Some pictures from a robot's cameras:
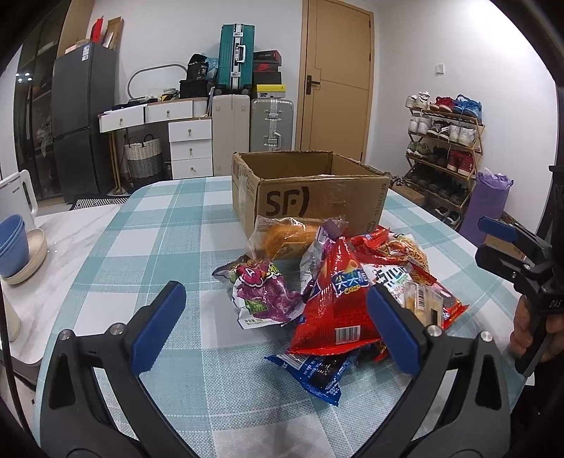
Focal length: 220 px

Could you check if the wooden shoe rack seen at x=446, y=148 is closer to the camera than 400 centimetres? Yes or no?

Yes.

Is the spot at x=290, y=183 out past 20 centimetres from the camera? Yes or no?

Yes.

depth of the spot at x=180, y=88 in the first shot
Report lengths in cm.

Around 170 centimetres.

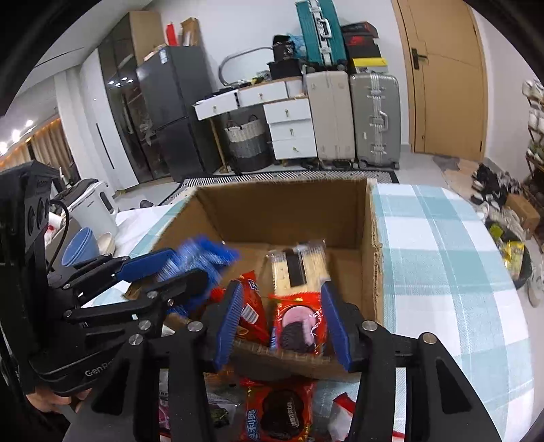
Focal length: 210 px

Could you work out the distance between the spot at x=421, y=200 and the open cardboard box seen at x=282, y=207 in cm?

Around 31 centimetres.

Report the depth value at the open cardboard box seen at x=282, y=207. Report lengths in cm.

Around 26 centimetres.

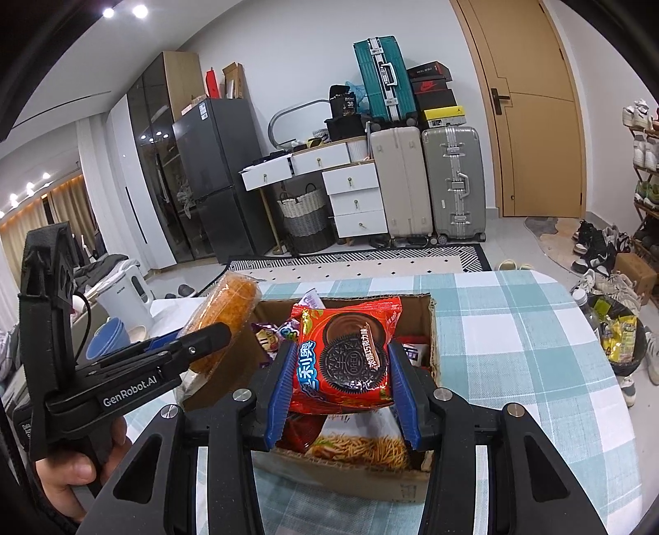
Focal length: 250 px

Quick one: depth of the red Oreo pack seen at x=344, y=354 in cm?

Around 11 centimetres.

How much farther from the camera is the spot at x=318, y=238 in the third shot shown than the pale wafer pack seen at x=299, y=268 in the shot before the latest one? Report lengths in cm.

210 centimetres.

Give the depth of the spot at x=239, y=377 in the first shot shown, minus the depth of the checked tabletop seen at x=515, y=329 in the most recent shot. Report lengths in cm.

-14 centimetres.

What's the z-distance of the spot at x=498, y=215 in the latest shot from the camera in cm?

Around 220 centimetres.

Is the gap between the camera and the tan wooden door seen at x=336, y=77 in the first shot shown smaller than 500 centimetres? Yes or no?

Yes.

